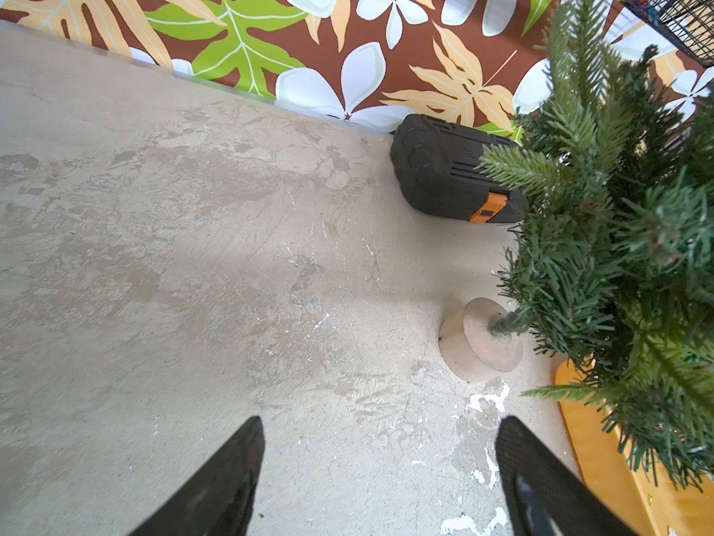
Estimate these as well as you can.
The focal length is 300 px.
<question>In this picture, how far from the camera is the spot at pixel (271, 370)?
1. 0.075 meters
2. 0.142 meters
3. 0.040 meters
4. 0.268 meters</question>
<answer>4</answer>
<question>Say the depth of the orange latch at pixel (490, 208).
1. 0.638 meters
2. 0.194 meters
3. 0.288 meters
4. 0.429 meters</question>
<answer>4</answer>
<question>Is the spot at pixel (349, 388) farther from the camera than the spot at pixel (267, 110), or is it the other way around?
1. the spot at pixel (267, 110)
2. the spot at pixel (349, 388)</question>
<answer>1</answer>
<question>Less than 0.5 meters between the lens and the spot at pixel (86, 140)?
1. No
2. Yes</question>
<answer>2</answer>
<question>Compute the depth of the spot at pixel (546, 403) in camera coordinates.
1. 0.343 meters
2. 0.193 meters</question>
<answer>1</answer>
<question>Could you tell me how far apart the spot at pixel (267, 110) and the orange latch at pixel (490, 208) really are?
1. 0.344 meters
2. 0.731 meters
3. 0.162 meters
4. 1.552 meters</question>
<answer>1</answer>
